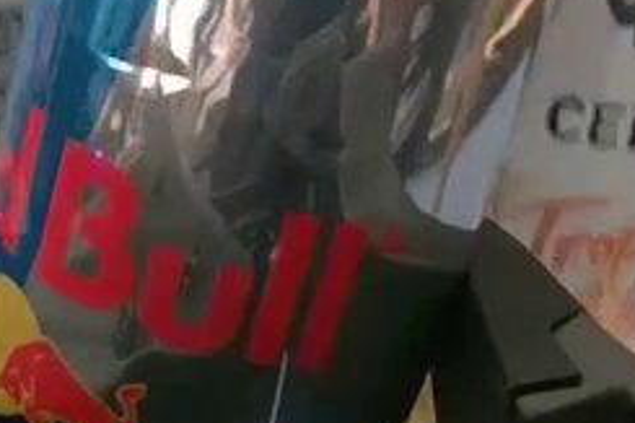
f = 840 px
Judging from the image, the red lettering at (99, 291) is about 1.4 centimetres long.
